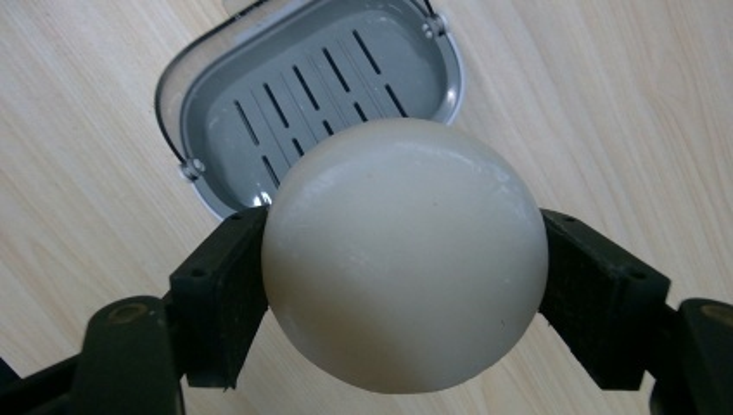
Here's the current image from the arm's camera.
distance camera to pixel (x=367, y=260): 7.7cm.
pixel (x=704, y=197) depth value: 23.0cm.
the cream-white round soap ball at (x=407, y=255) depth (from camera): 7.7cm.
